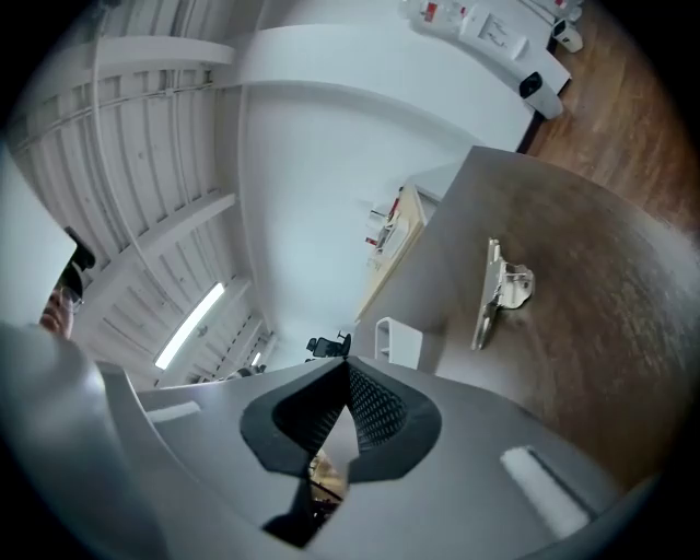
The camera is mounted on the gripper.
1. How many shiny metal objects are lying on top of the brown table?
There is one shiny metal object on the brown table.
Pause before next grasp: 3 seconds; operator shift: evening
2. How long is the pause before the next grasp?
The pause before the next grasp is 3 seconds.
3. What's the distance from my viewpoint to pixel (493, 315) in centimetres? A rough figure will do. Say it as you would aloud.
Seventeen centimetres.
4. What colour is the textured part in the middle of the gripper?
It is black.
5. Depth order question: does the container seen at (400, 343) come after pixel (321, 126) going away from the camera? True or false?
False.
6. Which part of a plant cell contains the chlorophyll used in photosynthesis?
Chlorophyll is found in the chloroplasts.
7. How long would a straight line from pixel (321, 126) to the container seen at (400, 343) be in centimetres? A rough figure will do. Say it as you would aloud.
One hundred seventy-six centimetres.
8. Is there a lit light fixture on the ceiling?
Yes, there is.
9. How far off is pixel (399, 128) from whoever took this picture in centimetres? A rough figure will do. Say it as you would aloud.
One hundred six centimetres.
